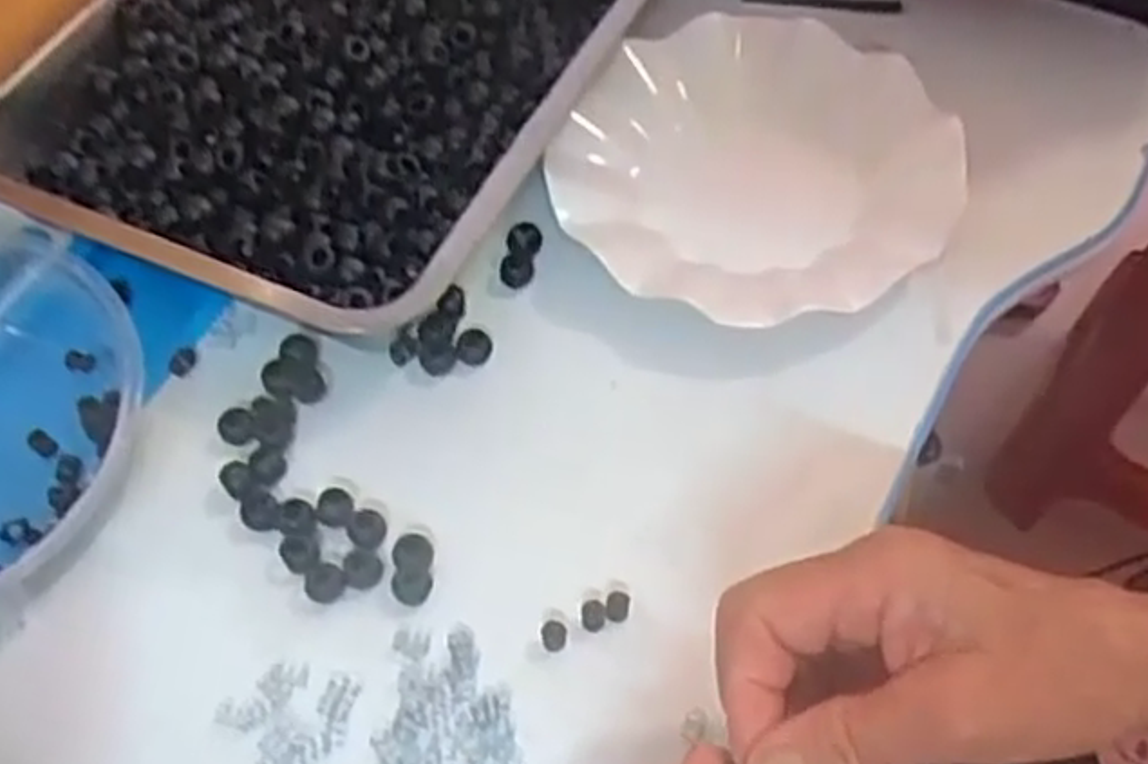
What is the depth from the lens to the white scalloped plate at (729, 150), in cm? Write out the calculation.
Edges: (543, 169), (969, 171)
Actual size parallel to the image plane ≈ 19.6 cm
Size in pixels = √((969 - 543)² + (171 - 169)²) = 426 px
Focal length ≈ 1170 px
Depth = focal length × actual size / size in pixels = 1170 × 19.6 / 426 = 53.8 cm
